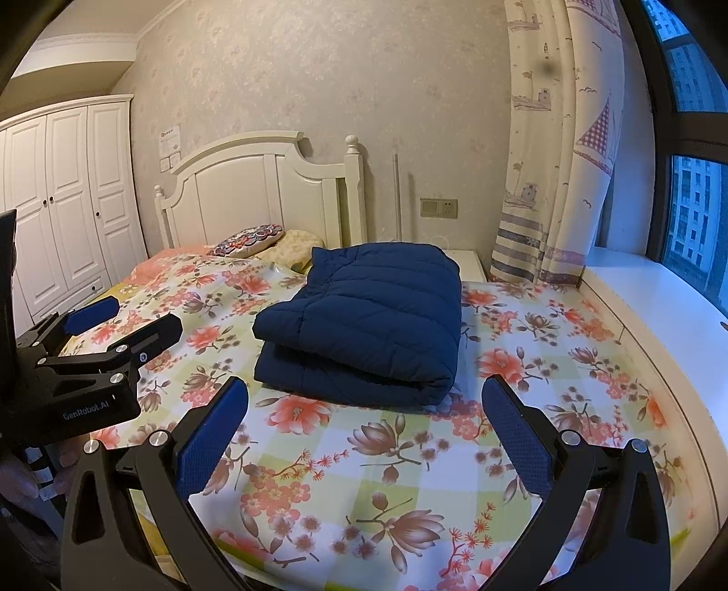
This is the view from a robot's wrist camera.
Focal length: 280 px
What distance is there between the surface at <479, 103> and the white nightstand at <468, 268>? My estimate is 760 mm.
What distance is there between the surface at <202, 282> and the surface at <309, 435>? My estimate is 501 mm.
What distance is there between the surface at <144, 187> and the surface at <568, 157>? My estimate is 2549 mm.
